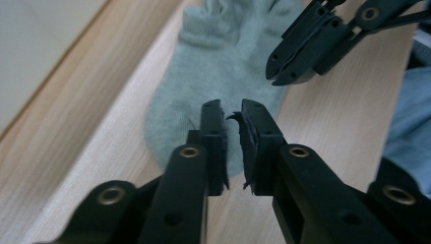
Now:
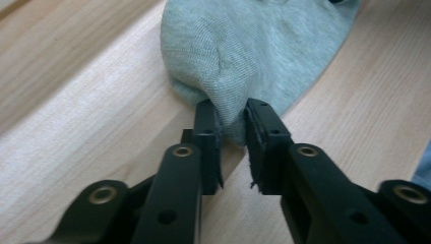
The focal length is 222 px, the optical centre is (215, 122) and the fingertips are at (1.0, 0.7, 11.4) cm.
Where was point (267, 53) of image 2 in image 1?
[238, 87]
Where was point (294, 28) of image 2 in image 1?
[251, 63]
